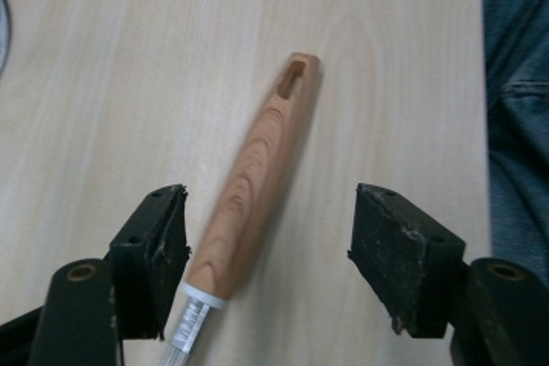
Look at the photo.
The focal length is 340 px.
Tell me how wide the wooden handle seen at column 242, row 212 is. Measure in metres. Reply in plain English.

Side to side, the width of the wooden handle seen at column 242, row 212 is about 0.023 m.

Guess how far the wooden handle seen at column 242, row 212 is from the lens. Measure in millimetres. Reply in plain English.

In this image, the depth of the wooden handle seen at column 242, row 212 is roughly 147 mm.

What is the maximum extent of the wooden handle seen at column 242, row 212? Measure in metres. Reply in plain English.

Measured along its longest side, the wooden handle seen at column 242, row 212 is about 0.124 m.

